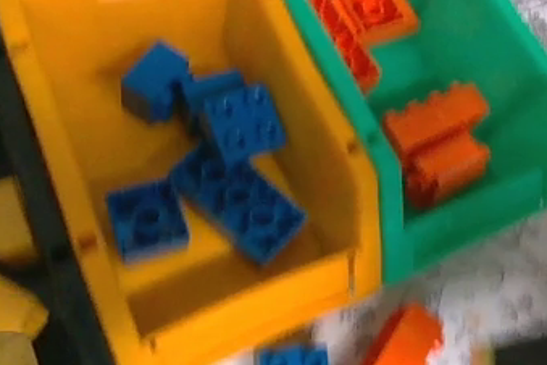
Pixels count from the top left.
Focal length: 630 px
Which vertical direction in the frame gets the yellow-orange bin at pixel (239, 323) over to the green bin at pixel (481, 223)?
up

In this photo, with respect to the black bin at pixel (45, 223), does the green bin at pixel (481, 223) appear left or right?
right

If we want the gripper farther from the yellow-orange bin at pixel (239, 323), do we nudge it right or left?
right

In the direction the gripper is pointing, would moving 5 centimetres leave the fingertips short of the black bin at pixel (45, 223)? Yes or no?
yes

